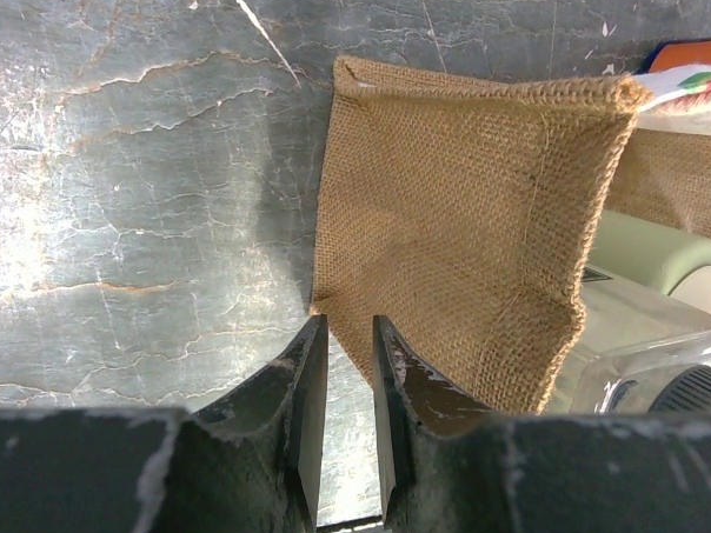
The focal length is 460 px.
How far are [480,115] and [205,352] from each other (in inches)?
7.24

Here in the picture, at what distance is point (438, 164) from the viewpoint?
160mm

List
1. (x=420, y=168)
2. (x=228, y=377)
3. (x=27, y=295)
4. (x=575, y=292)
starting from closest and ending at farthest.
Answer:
1. (x=575, y=292)
2. (x=420, y=168)
3. (x=27, y=295)
4. (x=228, y=377)

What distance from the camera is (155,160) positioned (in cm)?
20.4

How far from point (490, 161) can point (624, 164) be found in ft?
0.735

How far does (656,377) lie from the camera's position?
13.1 centimetres

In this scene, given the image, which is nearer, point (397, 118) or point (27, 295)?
point (397, 118)

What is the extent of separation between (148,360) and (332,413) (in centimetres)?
12.1

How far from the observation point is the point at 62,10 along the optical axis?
17.2cm

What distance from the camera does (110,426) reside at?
34 millimetres

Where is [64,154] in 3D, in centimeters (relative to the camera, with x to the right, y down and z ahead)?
(-12.1, -4.6, 18.8)

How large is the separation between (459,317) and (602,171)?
0.065 m

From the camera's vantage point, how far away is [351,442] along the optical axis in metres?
0.314

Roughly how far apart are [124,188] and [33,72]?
0.175 ft

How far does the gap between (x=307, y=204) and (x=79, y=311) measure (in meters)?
0.120

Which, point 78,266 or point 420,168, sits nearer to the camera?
point 420,168

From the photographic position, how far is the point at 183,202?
21.5cm

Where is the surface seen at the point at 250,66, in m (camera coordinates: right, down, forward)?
(-0.048, -0.090, 0.206)

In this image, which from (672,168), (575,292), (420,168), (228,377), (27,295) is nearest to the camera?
(575,292)

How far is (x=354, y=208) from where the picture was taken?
0.701 feet

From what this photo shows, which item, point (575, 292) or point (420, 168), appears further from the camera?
point (420, 168)

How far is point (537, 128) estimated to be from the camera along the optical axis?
123 millimetres

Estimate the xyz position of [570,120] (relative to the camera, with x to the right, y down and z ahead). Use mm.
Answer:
(54, -37, 115)
